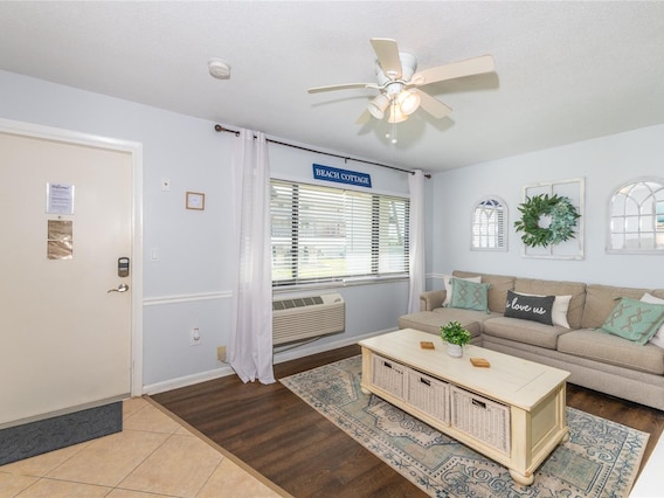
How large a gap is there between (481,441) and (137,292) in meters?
2.82

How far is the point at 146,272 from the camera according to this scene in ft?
8.86

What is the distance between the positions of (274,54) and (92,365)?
9.03 ft

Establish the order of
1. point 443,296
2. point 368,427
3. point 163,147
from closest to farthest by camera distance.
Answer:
point 368,427
point 163,147
point 443,296

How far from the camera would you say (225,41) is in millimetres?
1829

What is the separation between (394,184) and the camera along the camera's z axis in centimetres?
457

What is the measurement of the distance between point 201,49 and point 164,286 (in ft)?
6.35

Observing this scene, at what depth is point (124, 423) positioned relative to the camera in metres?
2.29

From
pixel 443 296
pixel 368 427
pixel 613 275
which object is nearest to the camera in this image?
pixel 368 427

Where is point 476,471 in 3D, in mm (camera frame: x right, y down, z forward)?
(851, 1312, 1842)

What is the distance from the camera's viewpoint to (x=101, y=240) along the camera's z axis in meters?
2.56

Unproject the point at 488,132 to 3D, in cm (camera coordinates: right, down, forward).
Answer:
(162, -121, 324)

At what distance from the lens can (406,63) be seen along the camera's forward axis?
1949 millimetres

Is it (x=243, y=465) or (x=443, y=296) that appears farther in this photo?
(x=443, y=296)

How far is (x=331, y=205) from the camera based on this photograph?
12.8 ft

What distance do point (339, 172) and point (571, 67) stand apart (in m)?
2.39

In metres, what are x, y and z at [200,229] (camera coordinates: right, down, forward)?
(-1.26, -0.19, 2.97)

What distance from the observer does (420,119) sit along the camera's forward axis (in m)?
2.93

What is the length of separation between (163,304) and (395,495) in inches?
91.2

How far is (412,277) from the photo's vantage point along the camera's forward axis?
4599 mm

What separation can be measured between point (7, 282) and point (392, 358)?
2909mm

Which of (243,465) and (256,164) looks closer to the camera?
(243,465)

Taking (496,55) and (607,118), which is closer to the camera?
(496,55)
